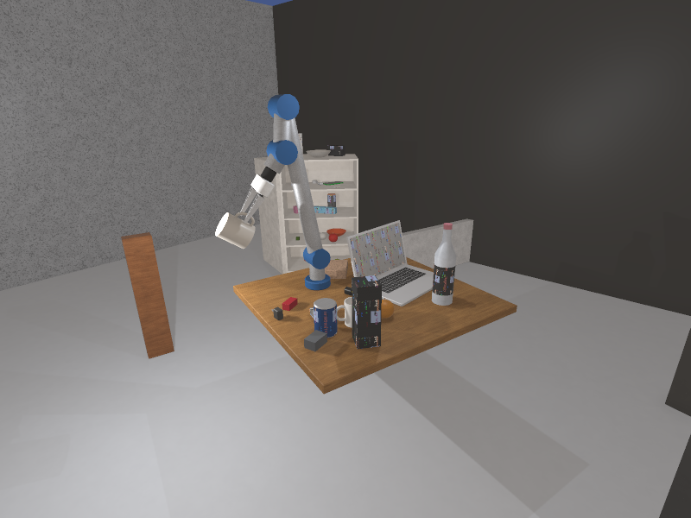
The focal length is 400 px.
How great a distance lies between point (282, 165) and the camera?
1359 mm

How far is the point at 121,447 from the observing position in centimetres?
173.3

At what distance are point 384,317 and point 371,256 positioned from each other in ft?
1.201

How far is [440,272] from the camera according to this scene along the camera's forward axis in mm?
1417

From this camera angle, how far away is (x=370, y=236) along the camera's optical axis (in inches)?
64.74

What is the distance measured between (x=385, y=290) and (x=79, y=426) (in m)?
1.586

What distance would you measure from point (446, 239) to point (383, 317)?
0.351 meters

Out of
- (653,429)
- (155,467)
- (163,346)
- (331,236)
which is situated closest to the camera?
(155,467)

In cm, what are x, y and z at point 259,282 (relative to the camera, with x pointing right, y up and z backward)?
(-36.4, -10.1, -167.5)

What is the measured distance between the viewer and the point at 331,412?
6.290 ft

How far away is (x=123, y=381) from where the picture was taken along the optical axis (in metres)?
2.162

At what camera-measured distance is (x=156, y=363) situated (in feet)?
7.565

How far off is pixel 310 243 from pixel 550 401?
1456 mm

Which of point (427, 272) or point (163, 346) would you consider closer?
point (427, 272)

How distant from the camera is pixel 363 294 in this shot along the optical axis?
3.737ft

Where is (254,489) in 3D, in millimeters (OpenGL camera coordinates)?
(-353, -895, -1530)

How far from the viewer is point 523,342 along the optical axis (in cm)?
246.3

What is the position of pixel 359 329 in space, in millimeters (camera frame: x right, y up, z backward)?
(42, -210, -1177)

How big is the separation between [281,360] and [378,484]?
97.1 cm

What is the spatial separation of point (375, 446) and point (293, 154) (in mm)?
1269

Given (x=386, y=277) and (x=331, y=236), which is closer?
(x=386, y=277)

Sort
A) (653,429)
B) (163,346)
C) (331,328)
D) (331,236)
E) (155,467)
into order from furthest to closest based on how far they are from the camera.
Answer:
1. (331,236)
2. (163,346)
3. (653,429)
4. (155,467)
5. (331,328)
